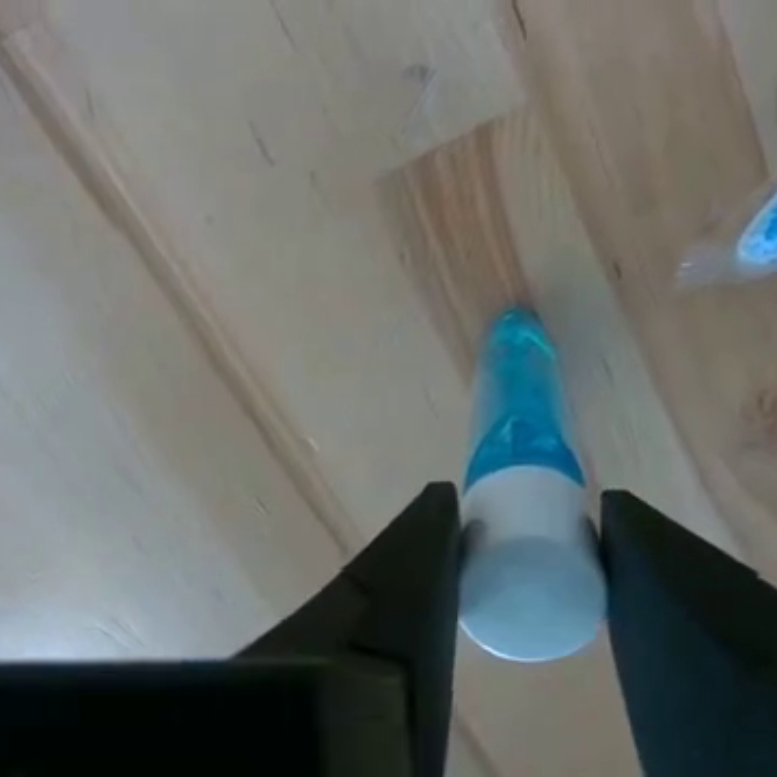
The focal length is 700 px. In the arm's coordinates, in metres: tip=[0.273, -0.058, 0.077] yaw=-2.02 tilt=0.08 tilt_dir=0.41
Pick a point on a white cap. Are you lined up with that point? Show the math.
White cap: at (527, 570)
Where the gripper would land: (528, 518)
Gap right in the picture ≈ 0.000 m
Gap up in the picture ≈ 0.001 m
Picture right, in the arm's axes = (cos(yaw), sin(yaw)) = (cos(-2.02), sin(-2.02)) = (-0.434, -0.901)
Picture up, in the arm's axes = (-sin(yaw), cos(yaw)) = (0.901, -0.434)
Move = gap right × picture right + gap up × picture up = 0.000 × (-0.434, -0.901) + 0.001 × (0.901, -0.434) = (0.001, 0.000) m
Target = tip + move = (0.273, -0.058) + (0.001, 0.000) = (0.274, -0.058) m
Length of the move = √(0.001² + 0.000²) = 0.001 m
Lined up (within 0.02 m)? 0.001 < 0.02, so yes
